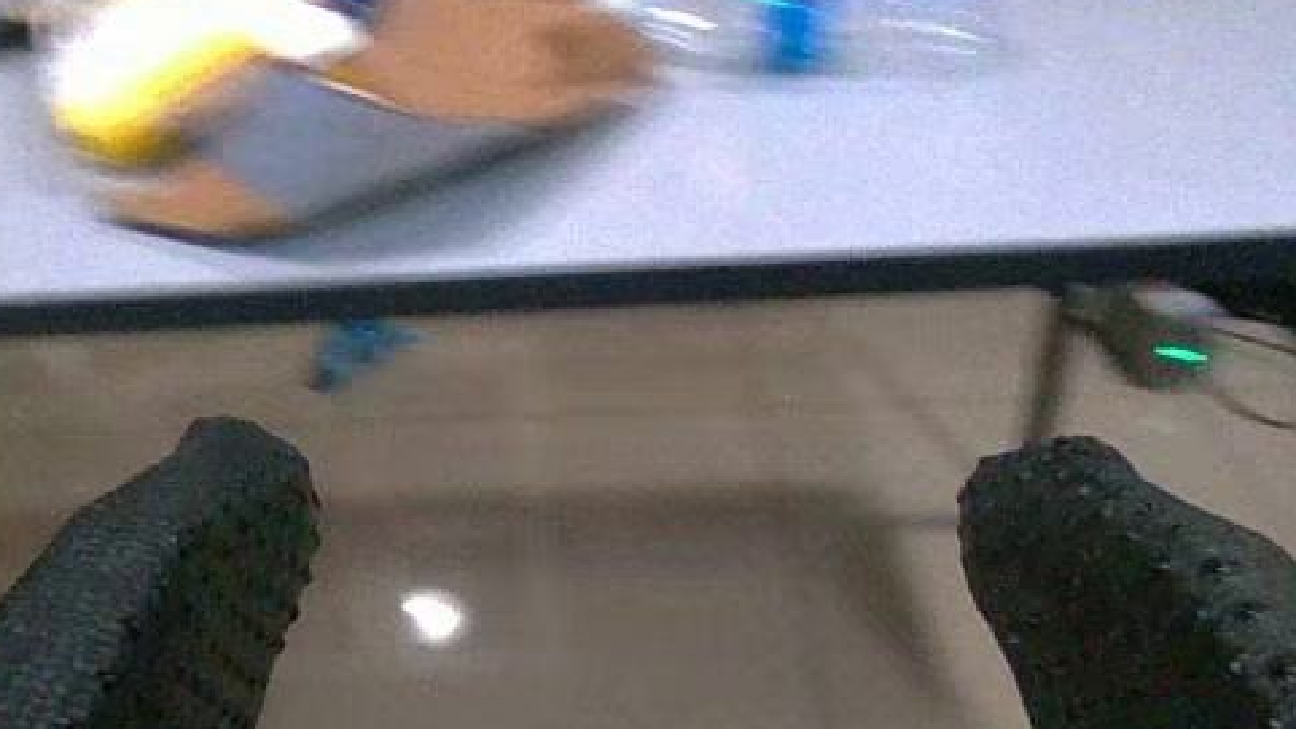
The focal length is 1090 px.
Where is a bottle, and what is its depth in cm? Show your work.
Location: (791, 4)
Edges: (600, 0), (1001, 8)
Apparent size = √((1001 − 600)² + (8 − 0)²) = 401 px
Physical size ≈ 15.4 cm
Distance = focal length × physical size ÷ apparent size = 1090 × 15.4 ÷ 401 = 41.9 cm
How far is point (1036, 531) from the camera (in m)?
0.091
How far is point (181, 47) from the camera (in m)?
0.412
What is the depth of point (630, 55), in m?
0.418
